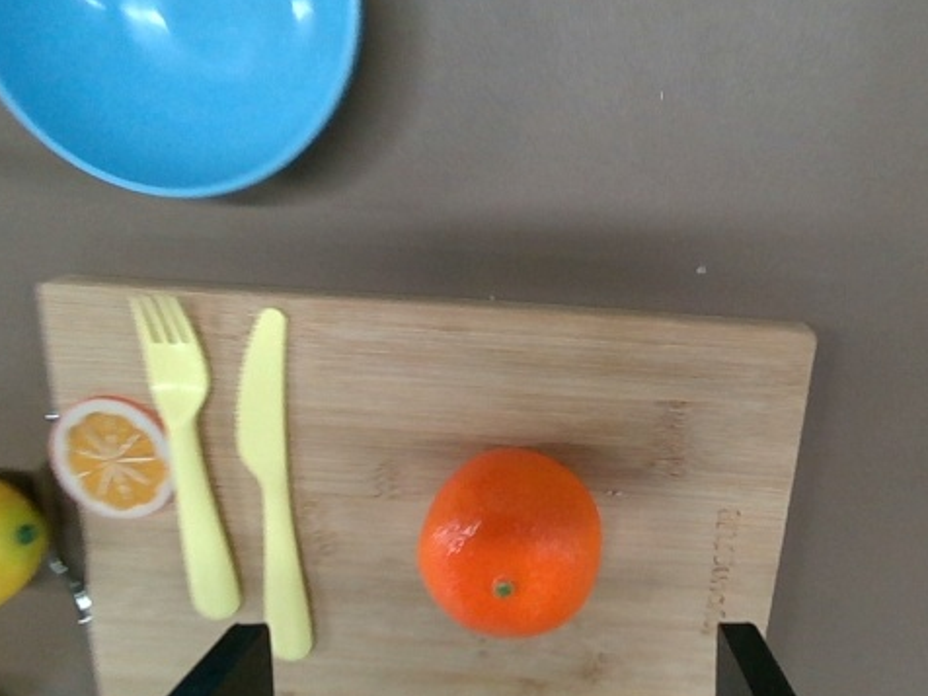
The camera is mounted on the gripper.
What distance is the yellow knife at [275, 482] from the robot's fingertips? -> 20.6 centimetres.
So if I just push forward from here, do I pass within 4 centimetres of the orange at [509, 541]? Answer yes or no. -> Yes.
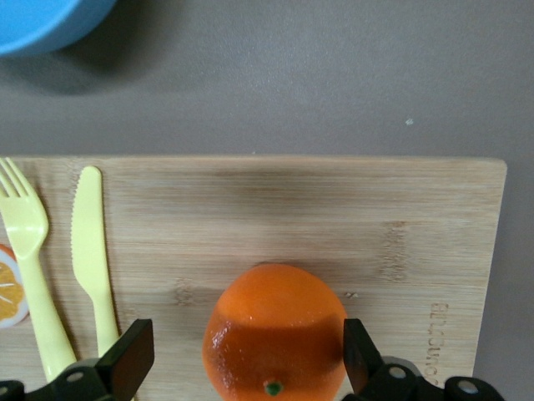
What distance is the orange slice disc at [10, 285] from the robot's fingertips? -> 15.3 centimetres.
